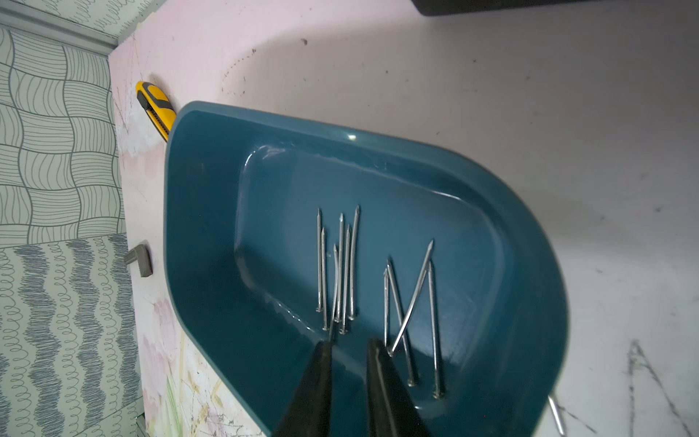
Along the viewing direction, how far away is the point at x=384, y=240?
Answer:
15.8 cm
What distance separates the storage box at x=204, y=226 from the camera?
Answer:
21.9 cm
I'm checking: the point at x=76, y=355 further than 20 cm from the camera? Answer yes or no.
Answer:
yes
between the point at x=493, y=194 and the point at x=165, y=327 which is further from camera
Answer:
the point at x=165, y=327
If I'm looking through this camera, how far away is the point at x=295, y=50?
Answer:
19.0 cm
Tell me if the point at x=544, y=74 is farther away than the point at x=371, y=287. Answer yes or no.
Answer:
no
